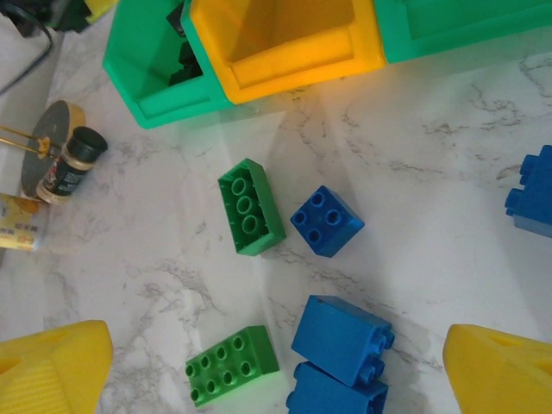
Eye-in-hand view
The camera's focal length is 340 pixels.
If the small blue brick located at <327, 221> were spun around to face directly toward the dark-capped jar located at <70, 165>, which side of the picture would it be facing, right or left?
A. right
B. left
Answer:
B. left
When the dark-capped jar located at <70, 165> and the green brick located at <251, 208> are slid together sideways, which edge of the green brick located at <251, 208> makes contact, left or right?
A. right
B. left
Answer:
B. left
